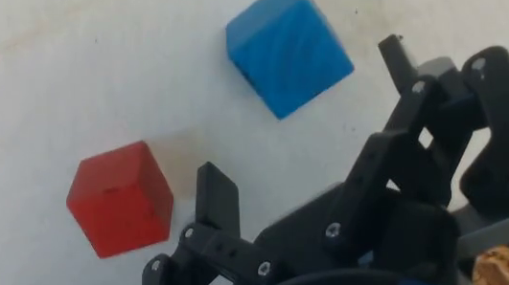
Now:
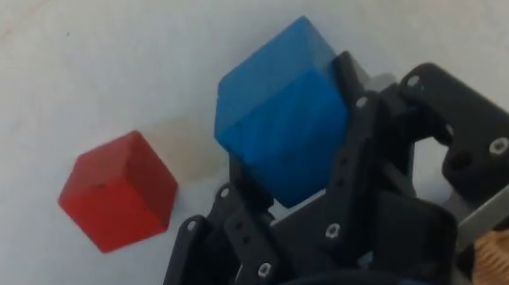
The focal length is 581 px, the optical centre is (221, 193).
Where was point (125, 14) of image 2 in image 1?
[152, 29]
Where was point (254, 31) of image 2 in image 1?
hidden
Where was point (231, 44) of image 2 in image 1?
hidden
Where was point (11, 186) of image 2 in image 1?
[2, 187]
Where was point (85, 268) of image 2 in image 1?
[63, 277]
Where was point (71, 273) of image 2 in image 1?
[47, 281]
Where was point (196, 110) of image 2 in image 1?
[204, 127]
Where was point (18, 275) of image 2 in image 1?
out of view
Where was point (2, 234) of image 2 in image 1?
out of view
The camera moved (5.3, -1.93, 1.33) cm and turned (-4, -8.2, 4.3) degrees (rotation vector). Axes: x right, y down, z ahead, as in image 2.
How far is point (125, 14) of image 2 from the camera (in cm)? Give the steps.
In image 1: (152, 29)
Lens distortion: small
With the camera's turn undone = (152, 29) rotated by (4, 8.2, -4.3) degrees = (221, -12)
Parallax in x = 221 − 125 = 96 px
Pixels from centre = 221 − 221 = 0 px
Depth = (focal length × move right − pixels from centre × move ahead) ÷ parallax = (581 × 5.3 − 0 × 1.33) ÷ 96 = (3079.3 − 0) ÷ 96 = 3079.3 ÷ 96 = 32.1 cm
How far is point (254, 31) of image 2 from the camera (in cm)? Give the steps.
In image 1: hidden, so can't triangulate
Estimated depth ≈ 32.0 cm
